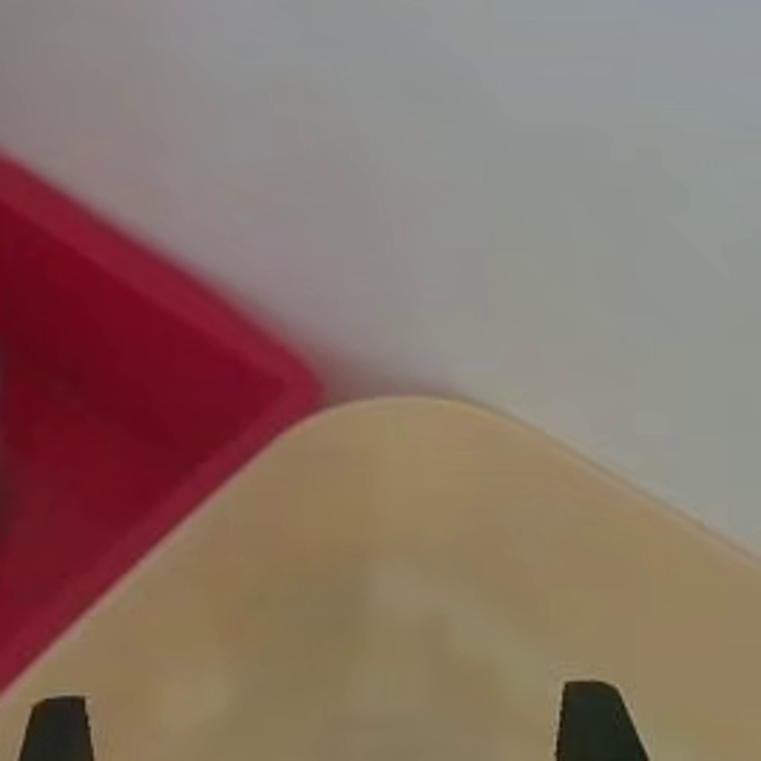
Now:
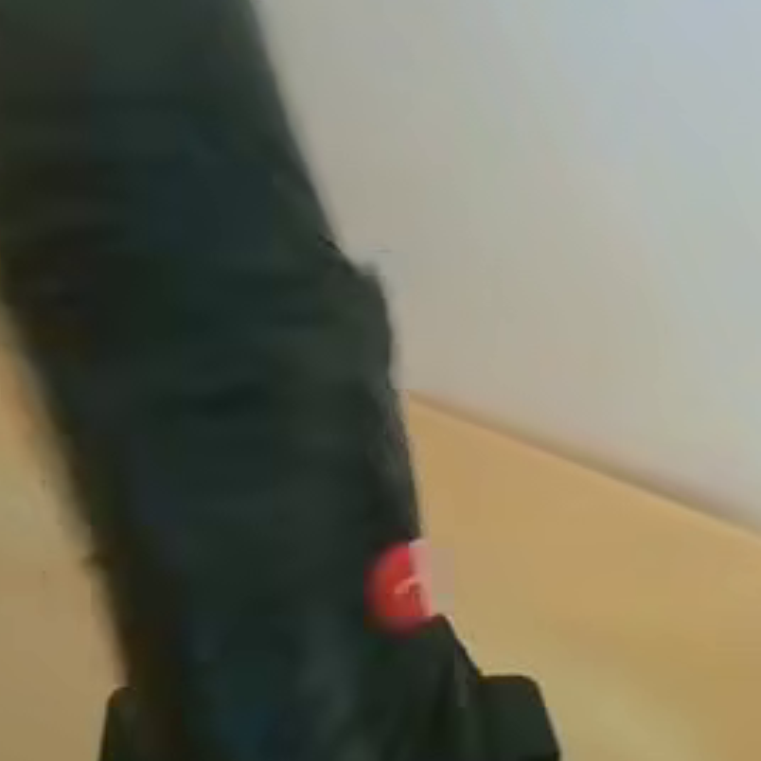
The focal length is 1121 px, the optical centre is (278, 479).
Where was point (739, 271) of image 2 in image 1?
out of view
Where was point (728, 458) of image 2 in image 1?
out of view
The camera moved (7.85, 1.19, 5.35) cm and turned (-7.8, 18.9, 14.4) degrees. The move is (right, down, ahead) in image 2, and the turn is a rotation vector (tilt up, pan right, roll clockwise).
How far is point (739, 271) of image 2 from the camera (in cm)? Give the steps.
Match in image 1: out of view, so can't triangulate
Depth by eye ≈ 21.2 cm
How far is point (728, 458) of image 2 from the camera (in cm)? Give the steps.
Match in image 1: out of view, so can't triangulate
Depth by eye ≈ 24.8 cm
